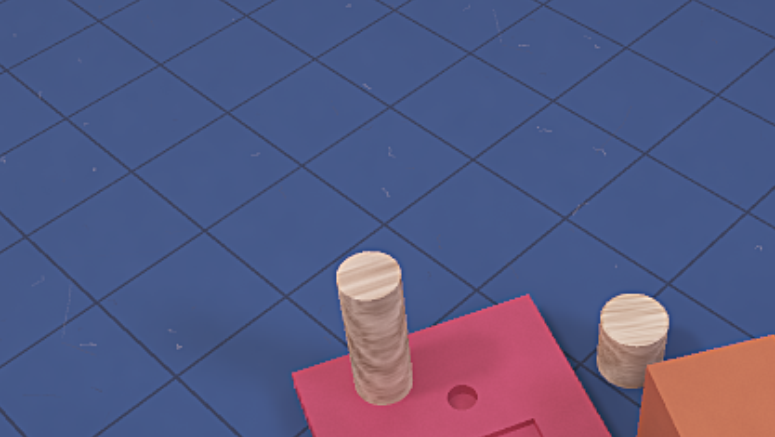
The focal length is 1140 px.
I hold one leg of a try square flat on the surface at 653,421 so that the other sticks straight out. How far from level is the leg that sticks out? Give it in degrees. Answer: 0°
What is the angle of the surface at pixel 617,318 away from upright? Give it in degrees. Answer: 90°
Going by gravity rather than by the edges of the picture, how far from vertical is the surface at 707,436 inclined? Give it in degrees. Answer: 90°
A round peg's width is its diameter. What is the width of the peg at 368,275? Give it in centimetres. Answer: 2.3 centimeters
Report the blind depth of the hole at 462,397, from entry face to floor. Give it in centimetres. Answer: 0.6 centimeters
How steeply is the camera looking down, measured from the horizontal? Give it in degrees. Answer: 45°
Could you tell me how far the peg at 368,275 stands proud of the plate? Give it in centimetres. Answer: 6.3 centimeters
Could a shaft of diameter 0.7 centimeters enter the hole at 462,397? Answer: yes
